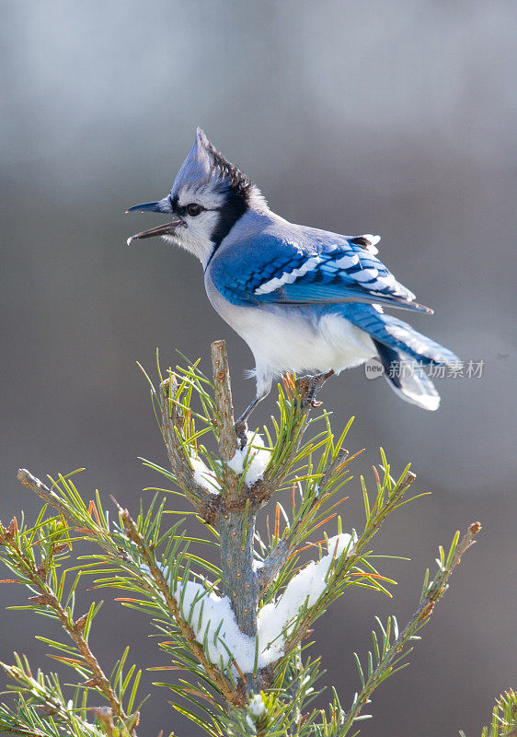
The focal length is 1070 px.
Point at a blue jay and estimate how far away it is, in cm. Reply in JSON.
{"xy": [291, 283], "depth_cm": 81.0}
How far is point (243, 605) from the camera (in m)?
0.60
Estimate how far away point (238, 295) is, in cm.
83.1
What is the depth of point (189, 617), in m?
0.58
